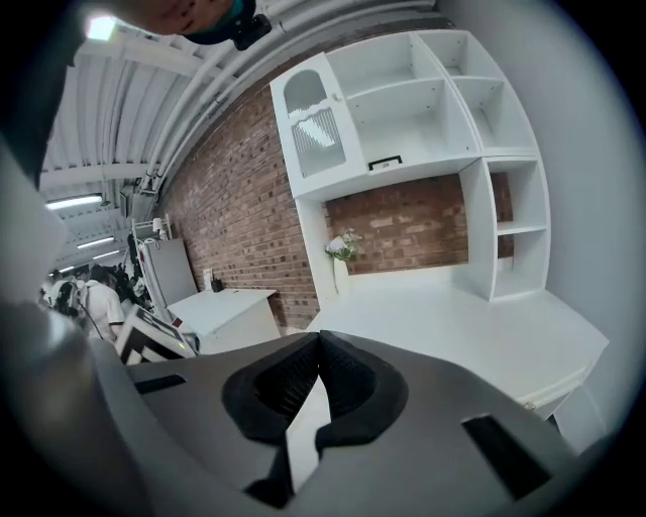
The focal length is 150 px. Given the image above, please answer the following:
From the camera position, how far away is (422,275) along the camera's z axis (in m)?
0.645

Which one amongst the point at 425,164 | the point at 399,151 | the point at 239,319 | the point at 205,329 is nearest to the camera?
the point at 425,164

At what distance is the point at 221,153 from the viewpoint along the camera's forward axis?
1.073m

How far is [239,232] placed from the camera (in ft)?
3.836

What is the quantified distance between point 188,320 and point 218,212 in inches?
37.44

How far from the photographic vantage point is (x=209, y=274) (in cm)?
149.8

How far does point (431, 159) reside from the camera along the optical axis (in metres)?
0.365

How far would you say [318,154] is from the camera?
0.487 meters

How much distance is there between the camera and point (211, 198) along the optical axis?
4.076 ft

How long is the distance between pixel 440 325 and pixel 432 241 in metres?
0.440

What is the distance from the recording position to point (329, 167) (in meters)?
0.483

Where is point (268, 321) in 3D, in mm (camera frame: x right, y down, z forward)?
(-391, 486, 1028)

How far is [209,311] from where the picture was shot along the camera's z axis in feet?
2.995

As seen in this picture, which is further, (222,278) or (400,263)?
(222,278)

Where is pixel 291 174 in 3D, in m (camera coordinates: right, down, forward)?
(-0.121, -0.310, 0.542)

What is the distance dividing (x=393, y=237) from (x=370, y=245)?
0.122 m

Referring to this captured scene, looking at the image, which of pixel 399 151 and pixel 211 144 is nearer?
pixel 399 151

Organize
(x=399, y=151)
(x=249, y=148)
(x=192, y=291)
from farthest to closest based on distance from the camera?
(x=192, y=291)
(x=249, y=148)
(x=399, y=151)

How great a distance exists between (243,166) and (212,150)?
57.2 cm

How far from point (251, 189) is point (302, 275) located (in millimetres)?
729

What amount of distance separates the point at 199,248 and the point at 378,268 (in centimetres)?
192.9

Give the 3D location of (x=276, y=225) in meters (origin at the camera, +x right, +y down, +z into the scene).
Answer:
(-0.317, -0.198, 1.005)

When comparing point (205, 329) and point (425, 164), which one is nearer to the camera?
point (425, 164)
